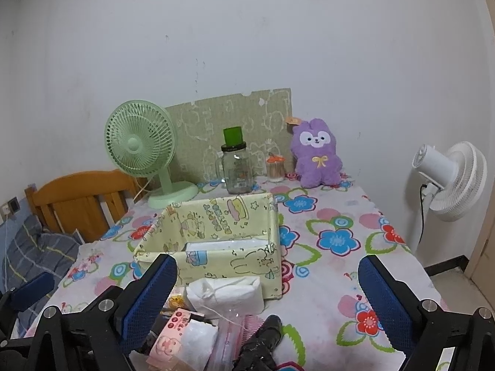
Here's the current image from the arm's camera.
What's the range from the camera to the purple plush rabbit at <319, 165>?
617 millimetres from the camera.
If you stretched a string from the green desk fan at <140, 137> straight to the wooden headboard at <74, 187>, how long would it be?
Around 622 millimetres.
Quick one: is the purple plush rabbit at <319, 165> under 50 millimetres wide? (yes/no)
no
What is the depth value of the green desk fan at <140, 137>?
Estimated at 499 millimetres.
